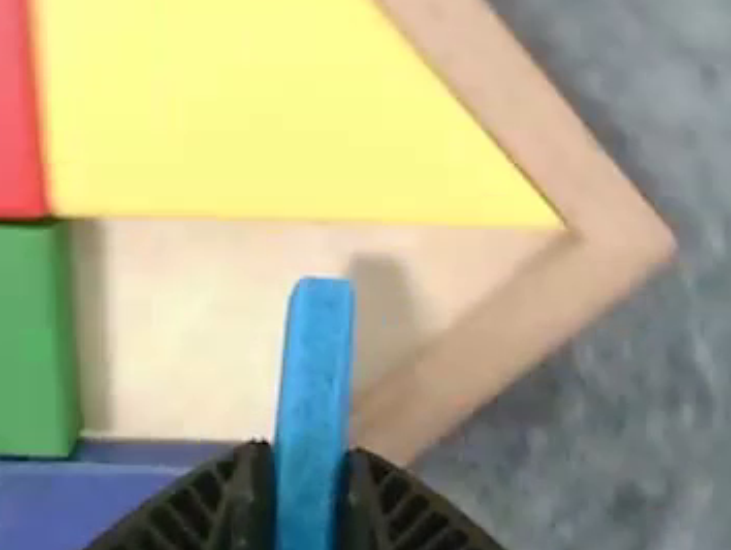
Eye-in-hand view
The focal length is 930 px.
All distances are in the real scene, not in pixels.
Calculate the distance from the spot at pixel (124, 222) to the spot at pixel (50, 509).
4.9 cm
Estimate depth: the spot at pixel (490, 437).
15.3 cm
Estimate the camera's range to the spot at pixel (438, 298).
14.0 cm
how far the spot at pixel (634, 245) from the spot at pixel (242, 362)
6.2 cm
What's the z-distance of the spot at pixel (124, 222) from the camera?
13.7 cm
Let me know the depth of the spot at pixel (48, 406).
13.9 cm
